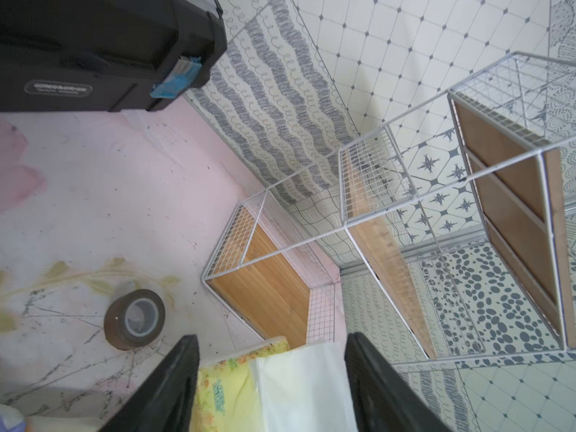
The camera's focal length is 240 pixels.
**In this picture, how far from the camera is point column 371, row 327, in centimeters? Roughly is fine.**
Around 84 cm.

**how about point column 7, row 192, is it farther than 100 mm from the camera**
Yes.

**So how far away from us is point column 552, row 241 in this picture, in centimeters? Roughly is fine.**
Roughly 25 cm.

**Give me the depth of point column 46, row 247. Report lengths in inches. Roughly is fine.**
9 in from the camera.

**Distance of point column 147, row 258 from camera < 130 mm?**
No.

